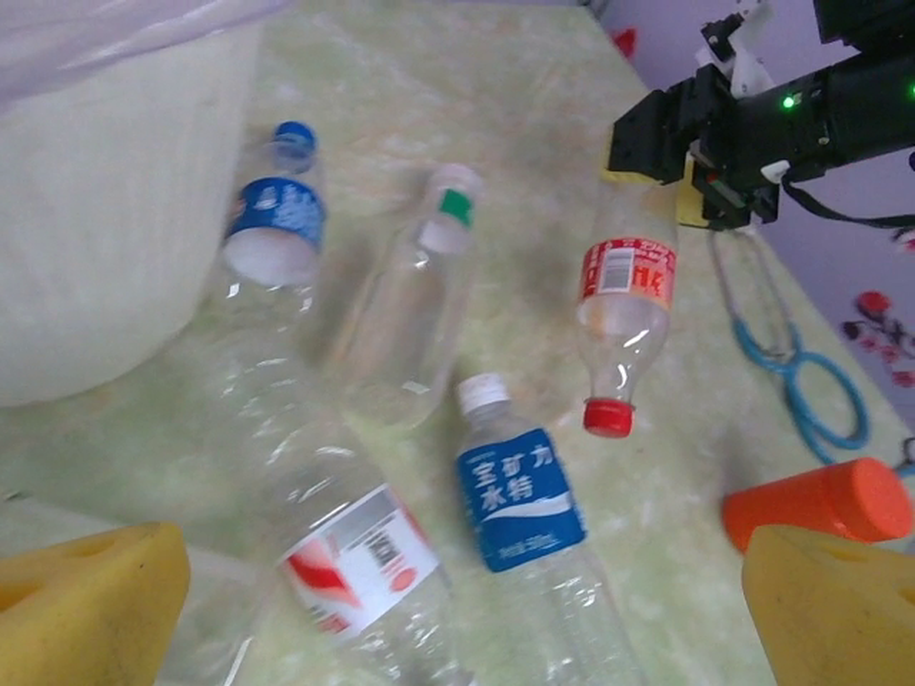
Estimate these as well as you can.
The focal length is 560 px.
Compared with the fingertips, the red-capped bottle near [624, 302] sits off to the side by ten centimetres to the right.
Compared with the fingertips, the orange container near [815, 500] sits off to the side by twenty-three centimetres to the right.
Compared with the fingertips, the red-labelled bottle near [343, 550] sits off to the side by six centimetres to the left.
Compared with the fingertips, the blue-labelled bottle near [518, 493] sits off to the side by three centimetres to the right.
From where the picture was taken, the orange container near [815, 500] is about thirty-seven centimetres away.
